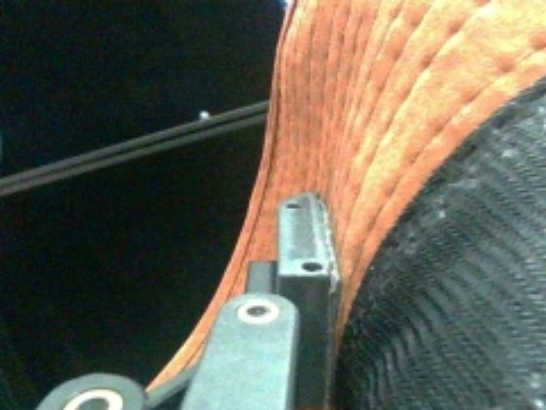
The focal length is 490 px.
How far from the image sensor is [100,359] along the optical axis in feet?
4.530

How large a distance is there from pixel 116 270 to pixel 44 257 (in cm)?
18.4

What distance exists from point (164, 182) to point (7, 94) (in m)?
0.434

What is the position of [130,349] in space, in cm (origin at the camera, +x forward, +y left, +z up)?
(139.7, 40.8, -41.6)

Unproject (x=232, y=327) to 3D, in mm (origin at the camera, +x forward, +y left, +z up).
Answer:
(74, 6, -19)

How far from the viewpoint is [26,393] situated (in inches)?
50.28

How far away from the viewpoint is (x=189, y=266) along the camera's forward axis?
1.382m

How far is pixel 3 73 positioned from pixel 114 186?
38.0 centimetres

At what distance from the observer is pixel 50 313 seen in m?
1.313

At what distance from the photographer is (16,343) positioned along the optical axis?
4.277 feet

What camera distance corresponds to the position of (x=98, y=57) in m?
1.291

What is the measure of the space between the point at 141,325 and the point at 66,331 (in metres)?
0.198

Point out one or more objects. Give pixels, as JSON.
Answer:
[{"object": "orange brim", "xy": [393, 96]}]

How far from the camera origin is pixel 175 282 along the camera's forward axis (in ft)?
4.544

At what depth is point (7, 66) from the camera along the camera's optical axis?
122.0 centimetres
